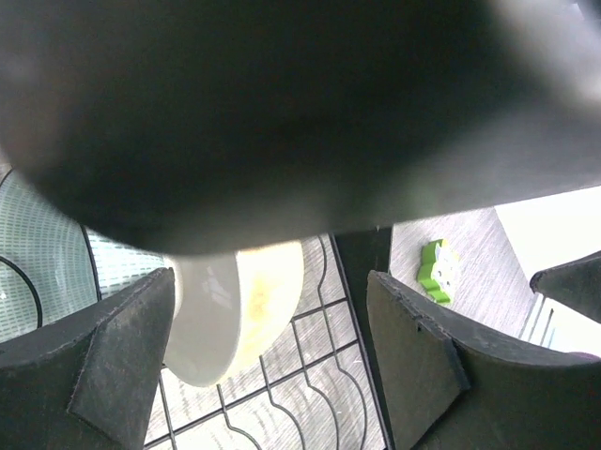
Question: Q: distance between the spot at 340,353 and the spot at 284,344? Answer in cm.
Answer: 5.5

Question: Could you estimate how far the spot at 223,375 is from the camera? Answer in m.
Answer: 0.175

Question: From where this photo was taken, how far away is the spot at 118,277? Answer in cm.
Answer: 13.2

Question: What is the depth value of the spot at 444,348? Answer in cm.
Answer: 8.3

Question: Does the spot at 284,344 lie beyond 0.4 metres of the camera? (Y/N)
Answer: N

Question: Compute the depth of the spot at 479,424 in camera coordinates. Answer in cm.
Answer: 6.9

